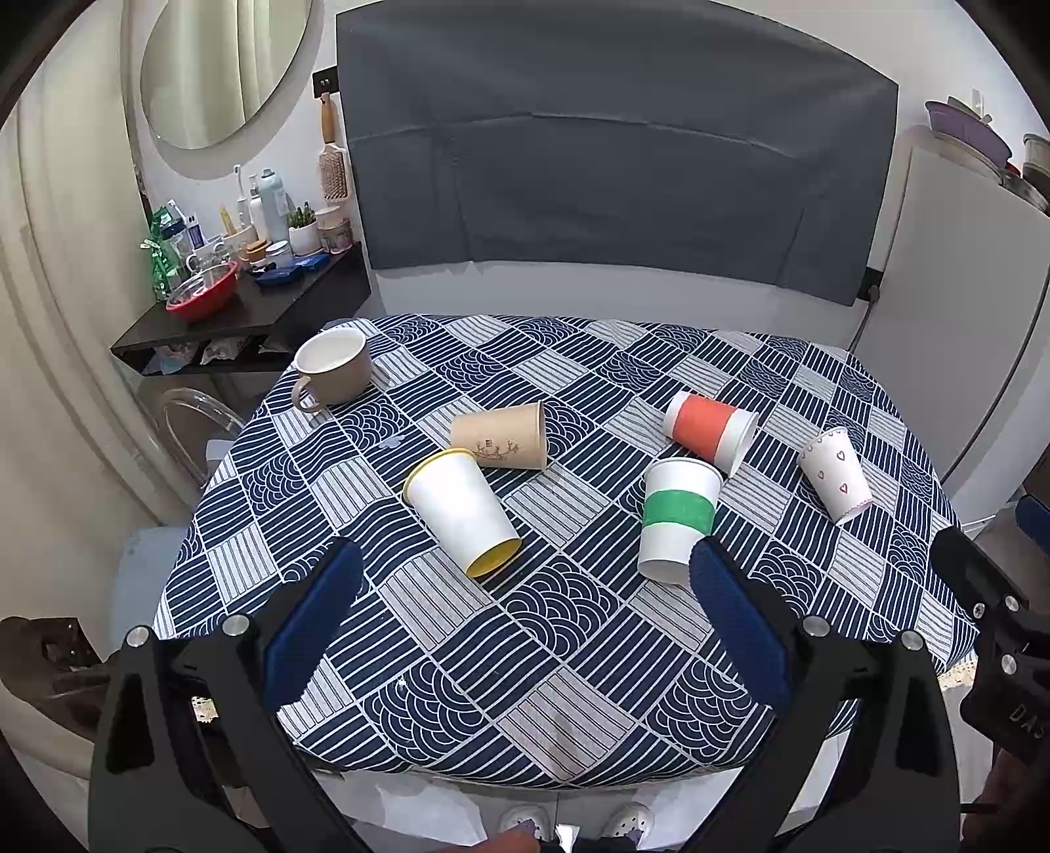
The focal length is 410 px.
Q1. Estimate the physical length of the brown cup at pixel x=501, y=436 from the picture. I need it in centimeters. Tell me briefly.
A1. 9.0 cm.

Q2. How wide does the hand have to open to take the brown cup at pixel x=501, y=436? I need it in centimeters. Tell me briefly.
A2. Approximately 5.4 cm.

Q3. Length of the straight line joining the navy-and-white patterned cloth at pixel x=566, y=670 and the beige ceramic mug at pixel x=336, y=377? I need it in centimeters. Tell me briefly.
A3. About 39.3 cm, straight-line.

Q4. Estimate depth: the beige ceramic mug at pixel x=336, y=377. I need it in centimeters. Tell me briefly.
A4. Roughly 44.2 cm from the viewpoint.

